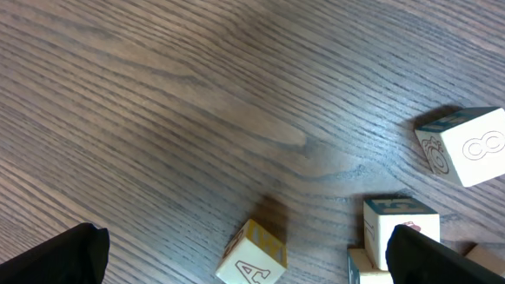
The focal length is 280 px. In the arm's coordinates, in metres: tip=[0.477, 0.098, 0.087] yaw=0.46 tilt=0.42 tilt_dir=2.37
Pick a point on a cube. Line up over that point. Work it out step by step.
Cube: pixel (466, 141)
Spot straight below the gripper: (255, 184)
Offset right in the image ≈ 0.105 m
Offset up in the image ≈ 0.034 m
Image right, in the arm's axes = (cos(yaw), sin(yaw)) = (cos(0.46), sin(0.46)) = (0.896, 0.444)
Image up, in the arm's axes = (-sin(yaw), cos(yaw)) = (-0.444, 0.896)
Move = offset right * image right + offset up * image up = 0.105 * (0.896, 0.444) + 0.034 * (-0.444, 0.896) = (0.079, 0.077) m
Goal = tip + move = (0.477, 0.098) + (0.079, 0.077) = (0.556, 0.175) m
Length of the move = sqrt(0.079^2 + 0.077^2) = 0.110 m
Already lined up (within 0.02 m)? 0.110 >= 0.02, so no
